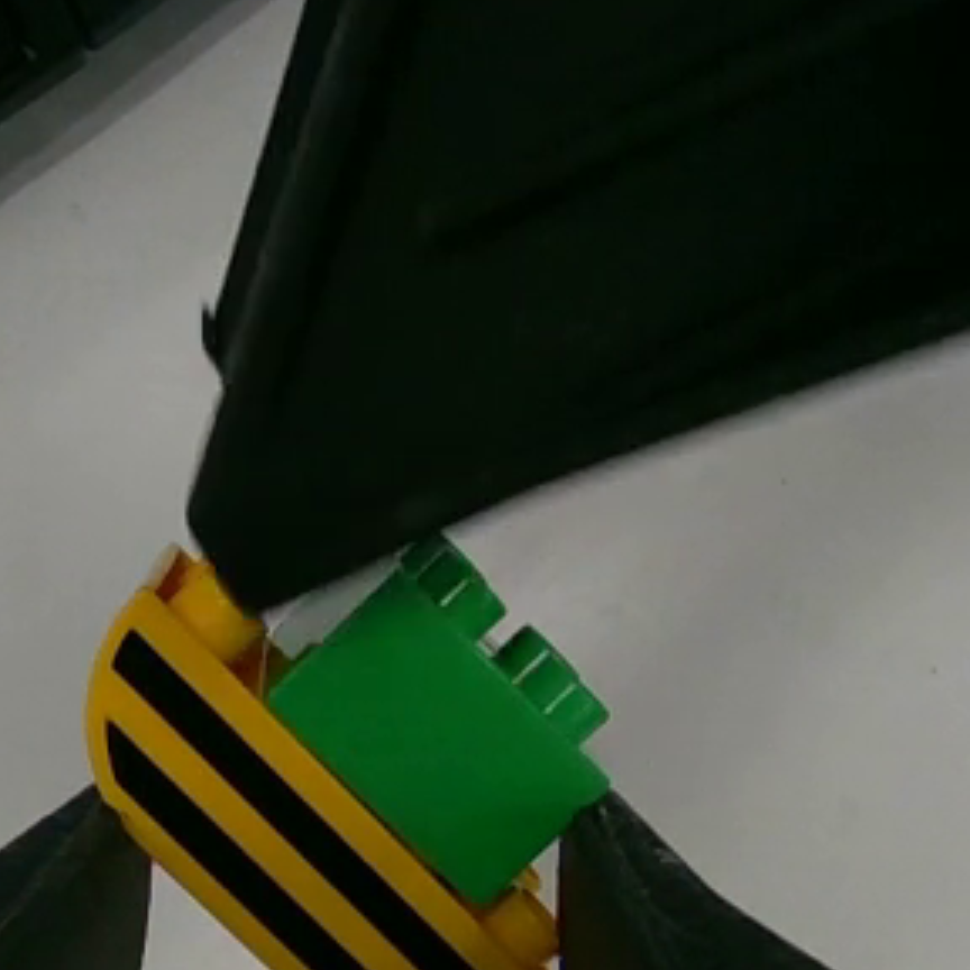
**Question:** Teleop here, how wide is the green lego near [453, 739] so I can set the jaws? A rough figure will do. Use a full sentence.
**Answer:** Edge to edge, the green lego near [453, 739] spans 3 cm.

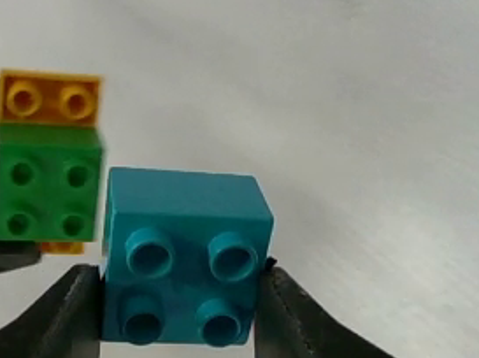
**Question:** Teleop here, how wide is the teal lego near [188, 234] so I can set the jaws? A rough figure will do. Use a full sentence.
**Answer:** Edge to edge, the teal lego near [188, 234] spans 3 cm.

